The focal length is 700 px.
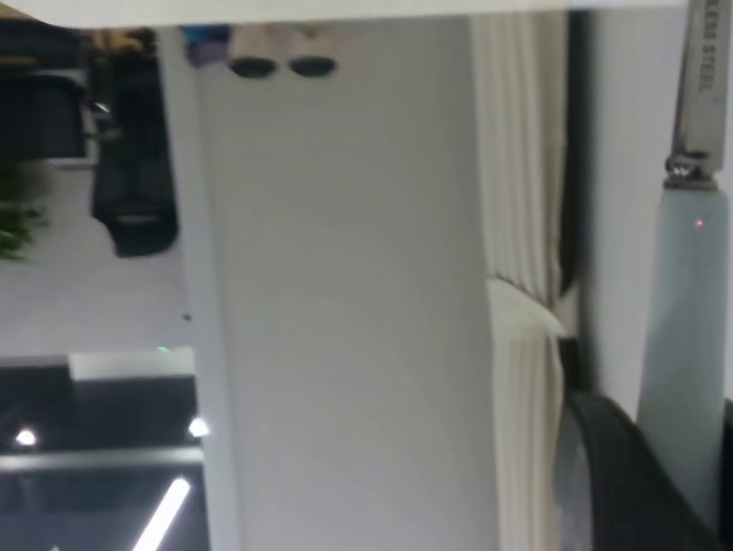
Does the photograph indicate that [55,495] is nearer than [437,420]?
No

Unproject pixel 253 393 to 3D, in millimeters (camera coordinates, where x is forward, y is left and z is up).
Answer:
(1526, 245, -257)

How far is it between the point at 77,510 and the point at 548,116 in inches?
154.00

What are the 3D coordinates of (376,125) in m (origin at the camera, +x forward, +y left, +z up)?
(1.436, -0.020, 0.304)

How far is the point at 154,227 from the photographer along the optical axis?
11.459 ft

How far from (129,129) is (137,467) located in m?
1.98

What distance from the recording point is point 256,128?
57.90 inches

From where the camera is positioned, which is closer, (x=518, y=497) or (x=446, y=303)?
(x=518, y=497)

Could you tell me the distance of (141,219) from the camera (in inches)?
134.18

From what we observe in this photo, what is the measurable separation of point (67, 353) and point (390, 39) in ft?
11.52

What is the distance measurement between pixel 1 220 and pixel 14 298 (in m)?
0.48

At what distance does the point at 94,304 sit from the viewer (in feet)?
13.80

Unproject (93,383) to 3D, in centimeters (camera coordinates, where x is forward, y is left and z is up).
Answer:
(424.4, 162.7, -64.6)

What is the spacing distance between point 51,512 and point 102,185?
215.9cm

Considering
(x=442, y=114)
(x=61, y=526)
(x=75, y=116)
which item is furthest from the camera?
(x=61, y=526)

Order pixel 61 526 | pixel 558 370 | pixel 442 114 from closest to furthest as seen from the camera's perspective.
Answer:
pixel 558 370
pixel 442 114
pixel 61 526

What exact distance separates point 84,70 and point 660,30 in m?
2.78

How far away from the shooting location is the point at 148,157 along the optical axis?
10.431ft

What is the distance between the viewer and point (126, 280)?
4144 mm

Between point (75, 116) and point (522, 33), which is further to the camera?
point (75, 116)

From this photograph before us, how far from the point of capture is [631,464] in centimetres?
9.8

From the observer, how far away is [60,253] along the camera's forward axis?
4.23 metres

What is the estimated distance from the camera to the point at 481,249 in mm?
1425
